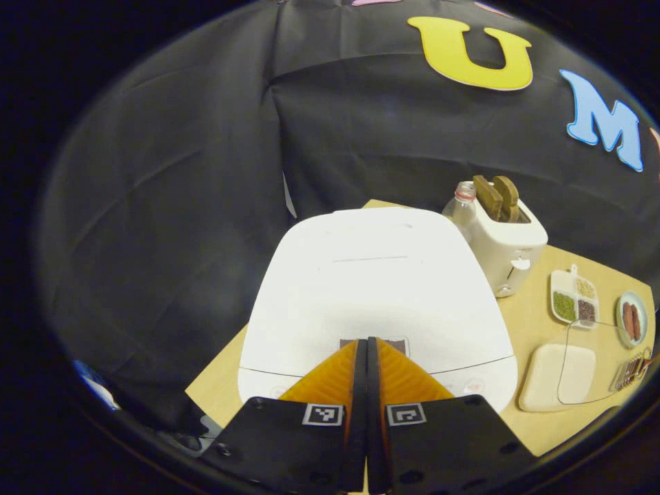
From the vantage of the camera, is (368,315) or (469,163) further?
(469,163)

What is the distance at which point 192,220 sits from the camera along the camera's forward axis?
2.028 ft

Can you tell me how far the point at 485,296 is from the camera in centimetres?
17.4

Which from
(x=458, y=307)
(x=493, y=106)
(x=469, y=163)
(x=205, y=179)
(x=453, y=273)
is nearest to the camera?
(x=458, y=307)

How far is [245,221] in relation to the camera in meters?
0.777

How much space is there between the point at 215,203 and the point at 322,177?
0.404 metres

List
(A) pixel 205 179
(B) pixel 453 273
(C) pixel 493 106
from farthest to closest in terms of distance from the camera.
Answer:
(A) pixel 205 179 > (C) pixel 493 106 > (B) pixel 453 273

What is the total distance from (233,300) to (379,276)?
2.616 ft

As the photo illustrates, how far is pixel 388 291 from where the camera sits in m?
0.208

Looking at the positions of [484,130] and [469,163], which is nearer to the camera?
[484,130]

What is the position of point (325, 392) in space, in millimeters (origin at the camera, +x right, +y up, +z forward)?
(-6, -79, 85)

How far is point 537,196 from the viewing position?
0.420m

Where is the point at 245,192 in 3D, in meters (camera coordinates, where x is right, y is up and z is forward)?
(-0.311, 0.224, 0.733)

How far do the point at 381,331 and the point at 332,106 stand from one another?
2.382ft

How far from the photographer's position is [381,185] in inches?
27.44

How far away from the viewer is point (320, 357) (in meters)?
0.155

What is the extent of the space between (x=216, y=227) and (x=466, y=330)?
76.9 centimetres

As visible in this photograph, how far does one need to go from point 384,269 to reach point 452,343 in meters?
0.113

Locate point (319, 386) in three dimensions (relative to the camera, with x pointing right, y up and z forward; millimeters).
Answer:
(-9, -79, 90)

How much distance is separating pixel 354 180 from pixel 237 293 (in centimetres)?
68.1

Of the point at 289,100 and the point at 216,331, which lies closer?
the point at 289,100

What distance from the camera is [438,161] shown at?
21.51 inches

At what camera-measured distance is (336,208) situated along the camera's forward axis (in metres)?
0.866
